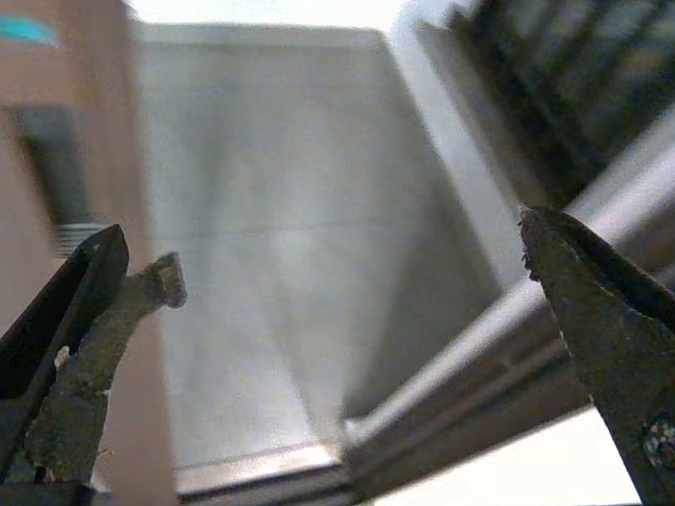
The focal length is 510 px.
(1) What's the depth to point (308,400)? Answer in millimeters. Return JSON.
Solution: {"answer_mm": 1213}
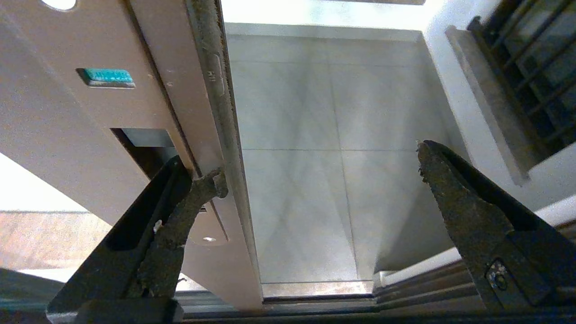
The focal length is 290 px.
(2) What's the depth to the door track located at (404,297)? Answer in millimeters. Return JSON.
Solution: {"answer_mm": 856}
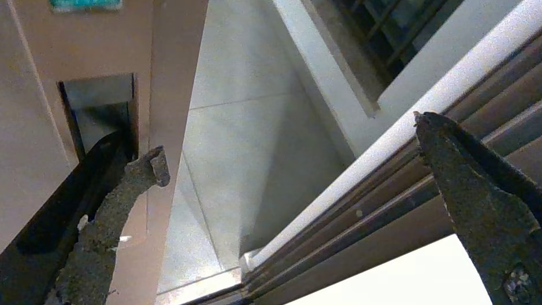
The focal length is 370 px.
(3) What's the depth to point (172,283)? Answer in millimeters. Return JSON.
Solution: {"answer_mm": 1083}
